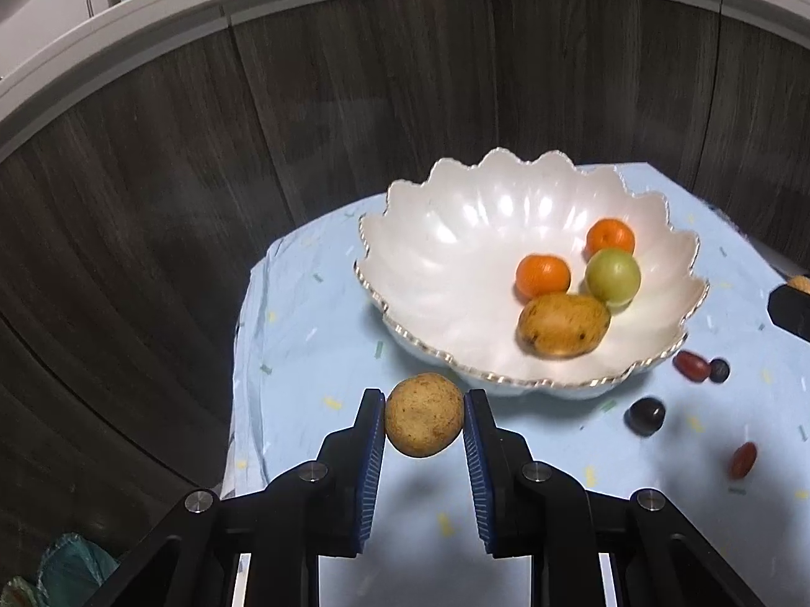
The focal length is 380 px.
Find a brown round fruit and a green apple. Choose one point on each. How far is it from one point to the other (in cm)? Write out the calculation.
Brown round fruit: at (423, 414), depth ≈ 11.1 cm
Green apple: at (613, 278), depth ≈ 27.0 cm
Gap across the image ≈ 15.6 cm
Depth gap = 27.0 − 11.1 = 15.9 cm
Straight-line distance = √(gap across the image² + depth gap²) = √(15.6² + 15.9²) = 22.3 cm
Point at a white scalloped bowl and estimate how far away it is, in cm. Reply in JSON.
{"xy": [447, 255], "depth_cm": 36.1}
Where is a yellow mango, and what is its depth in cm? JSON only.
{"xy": [563, 326], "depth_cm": 25.1}
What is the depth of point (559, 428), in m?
0.238
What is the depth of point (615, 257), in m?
0.273
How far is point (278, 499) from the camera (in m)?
0.065
